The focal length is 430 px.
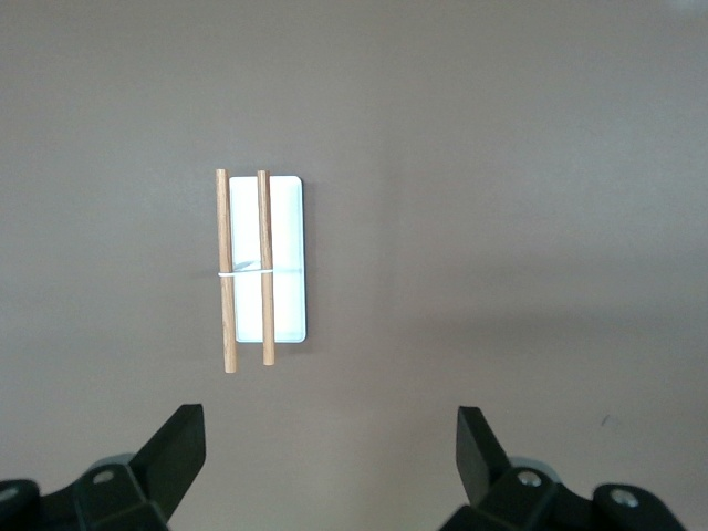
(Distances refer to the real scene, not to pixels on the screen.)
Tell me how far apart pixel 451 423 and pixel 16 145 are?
0.762 metres

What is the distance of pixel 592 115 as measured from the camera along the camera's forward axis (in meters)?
0.588

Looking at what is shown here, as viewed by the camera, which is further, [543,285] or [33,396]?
[33,396]

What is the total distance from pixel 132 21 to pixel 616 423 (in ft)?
2.986

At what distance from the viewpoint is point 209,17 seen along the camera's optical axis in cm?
59.3

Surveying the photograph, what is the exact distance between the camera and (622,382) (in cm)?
62.6

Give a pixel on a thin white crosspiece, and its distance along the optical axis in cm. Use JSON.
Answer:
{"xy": [249, 270], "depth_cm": 52.5}

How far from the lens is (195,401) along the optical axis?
653mm

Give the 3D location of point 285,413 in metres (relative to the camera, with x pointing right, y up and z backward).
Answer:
(-0.109, -0.217, -0.650)

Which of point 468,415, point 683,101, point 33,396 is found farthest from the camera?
point 33,396

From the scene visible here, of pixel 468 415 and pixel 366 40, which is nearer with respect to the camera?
pixel 468 415

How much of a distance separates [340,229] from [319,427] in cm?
30.1

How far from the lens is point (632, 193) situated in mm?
597

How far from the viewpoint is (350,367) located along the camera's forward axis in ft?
2.095

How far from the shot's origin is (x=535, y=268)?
0.613 m

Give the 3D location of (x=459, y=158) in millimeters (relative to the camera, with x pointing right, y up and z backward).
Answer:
(143, 157, -601)

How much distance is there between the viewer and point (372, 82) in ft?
1.951

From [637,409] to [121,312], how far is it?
785mm
